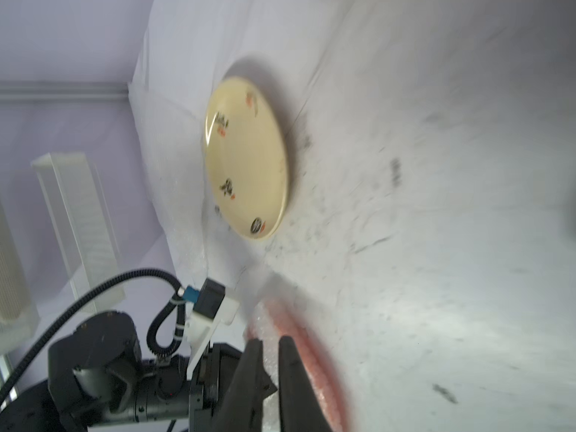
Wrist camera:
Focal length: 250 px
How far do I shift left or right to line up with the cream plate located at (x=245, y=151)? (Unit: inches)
left: 1.0in
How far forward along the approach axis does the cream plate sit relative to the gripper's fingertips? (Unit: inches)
8.3in
